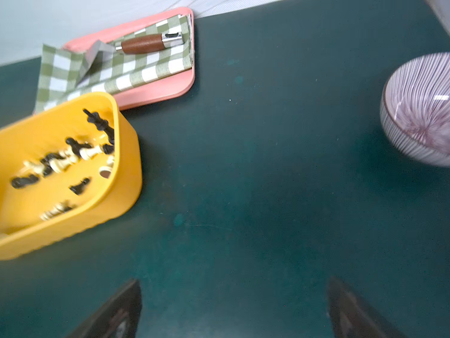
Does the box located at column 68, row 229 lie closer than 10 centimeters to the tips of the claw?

no

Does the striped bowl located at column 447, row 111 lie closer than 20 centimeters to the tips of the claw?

no

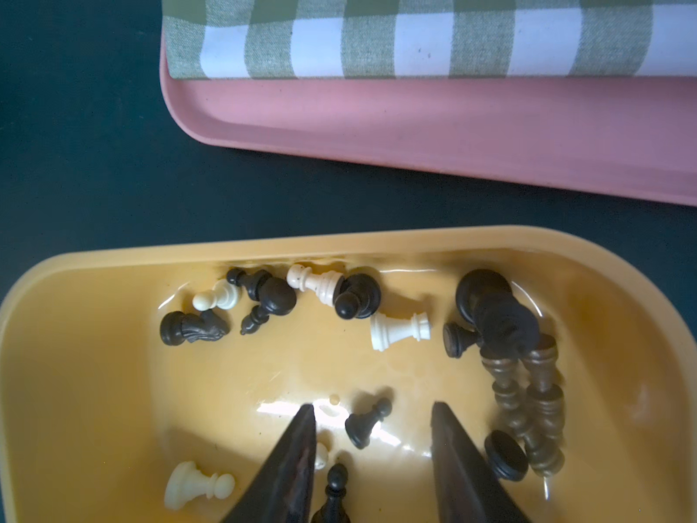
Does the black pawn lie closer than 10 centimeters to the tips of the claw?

yes

